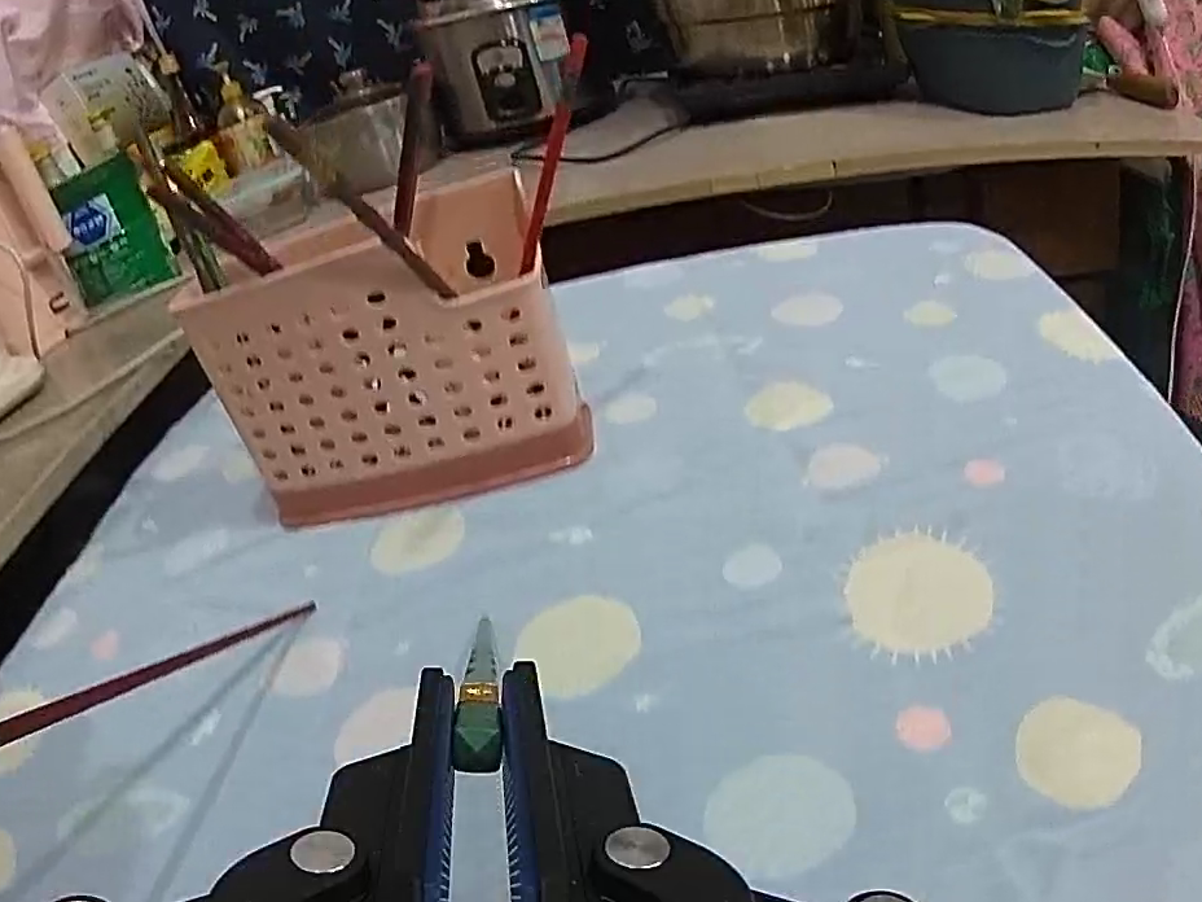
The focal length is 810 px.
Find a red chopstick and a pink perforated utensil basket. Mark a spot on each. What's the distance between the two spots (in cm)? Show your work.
Red chopstick: pixel (579, 49), depth ≈ 34.2 cm
Pink perforated utensil basket: pixel (371, 394), depth ≈ 39.9 cm
Gap across the image ≈ 19.3 cm
Depth gap = 39.9 − 34.2 = 5.7 cm
Distance = √(gap across the image² + depth gap²) = √(19.3² + 5.7²) = 20.1 cm
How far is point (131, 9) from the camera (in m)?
1.123
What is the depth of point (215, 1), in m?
1.141
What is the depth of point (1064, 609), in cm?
24.1
